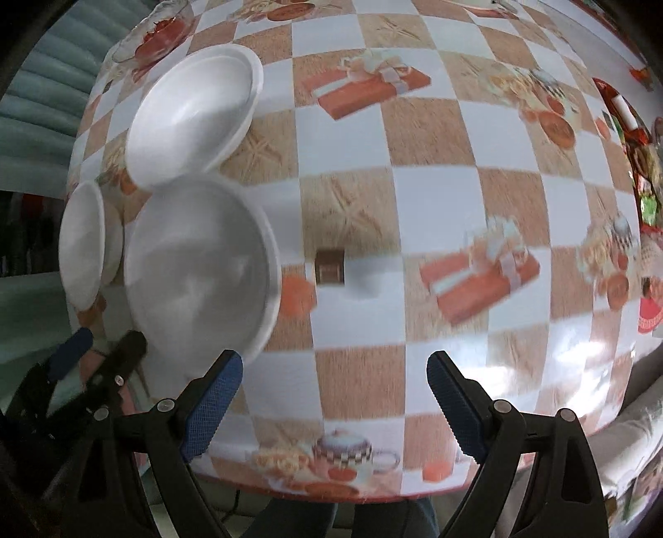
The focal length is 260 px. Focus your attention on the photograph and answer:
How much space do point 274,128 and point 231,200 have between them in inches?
2.65

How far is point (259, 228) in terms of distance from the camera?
171 millimetres

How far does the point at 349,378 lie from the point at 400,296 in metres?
0.072

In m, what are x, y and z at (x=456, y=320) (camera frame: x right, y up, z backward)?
(0.092, -0.030, -0.167)

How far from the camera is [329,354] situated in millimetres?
181

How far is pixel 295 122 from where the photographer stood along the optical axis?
17.1 cm

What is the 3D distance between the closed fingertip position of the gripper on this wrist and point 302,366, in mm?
66

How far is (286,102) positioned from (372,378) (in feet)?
0.759

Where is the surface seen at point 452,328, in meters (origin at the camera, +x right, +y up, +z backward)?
(0.090, -0.037, -0.168)

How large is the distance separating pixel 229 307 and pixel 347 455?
165mm

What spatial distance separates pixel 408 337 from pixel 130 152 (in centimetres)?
28.2

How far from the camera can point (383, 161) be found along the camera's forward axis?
0.543ft

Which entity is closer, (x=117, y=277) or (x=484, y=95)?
(x=484, y=95)

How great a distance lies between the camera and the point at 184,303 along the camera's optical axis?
192mm

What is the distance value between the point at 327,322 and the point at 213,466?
0.749 ft

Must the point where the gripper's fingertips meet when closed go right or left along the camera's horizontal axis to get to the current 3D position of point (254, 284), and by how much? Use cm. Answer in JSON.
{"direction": "left", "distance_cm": 5.8}

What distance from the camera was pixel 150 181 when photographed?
0.556ft

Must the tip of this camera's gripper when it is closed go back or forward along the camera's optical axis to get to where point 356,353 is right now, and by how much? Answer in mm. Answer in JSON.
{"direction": "forward", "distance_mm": 49}

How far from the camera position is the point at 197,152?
0.182 meters

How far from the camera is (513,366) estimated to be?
0.162m

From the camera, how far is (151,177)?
171 mm

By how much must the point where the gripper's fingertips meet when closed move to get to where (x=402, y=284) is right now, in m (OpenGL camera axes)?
(0.049, 0.033, -0.041)

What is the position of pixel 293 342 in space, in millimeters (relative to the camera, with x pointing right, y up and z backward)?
(-27, -47, -183)
